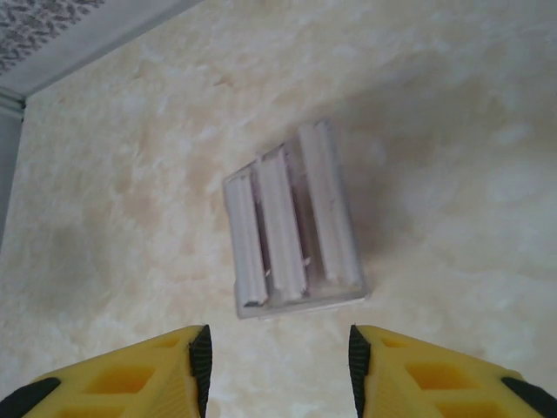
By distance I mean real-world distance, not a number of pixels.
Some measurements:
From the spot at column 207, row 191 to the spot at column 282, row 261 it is 165 mm.
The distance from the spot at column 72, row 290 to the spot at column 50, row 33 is 383 mm.
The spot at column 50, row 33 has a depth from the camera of 508 mm.
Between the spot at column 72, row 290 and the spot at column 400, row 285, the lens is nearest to the spot at column 400, row 285.
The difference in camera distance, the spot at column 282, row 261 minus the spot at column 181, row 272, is -143 mm.
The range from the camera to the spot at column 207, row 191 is 333 mm.
